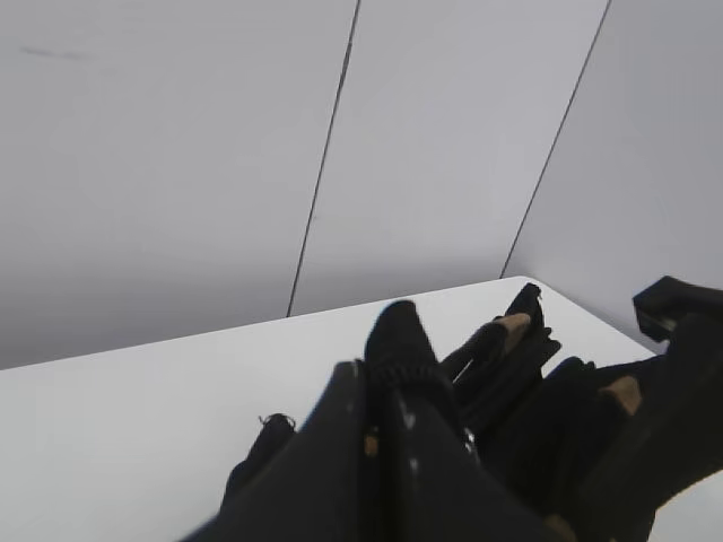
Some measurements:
**Along the viewing direction, how far away is the spot at (406, 513)? Answer in a sentence.**
That's 0.068 m.

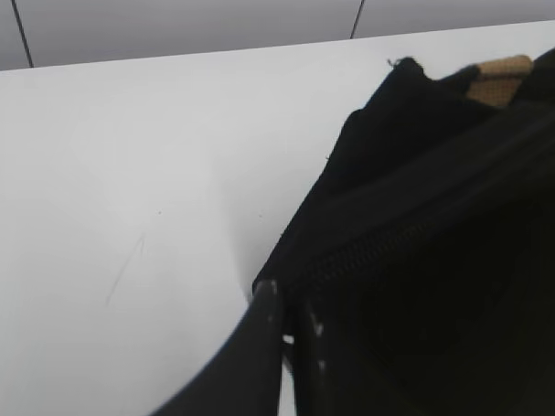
**Along the viewing direction, how far away is the spot at (158, 180)? Answer in a sentence.**
That's 0.346 m.

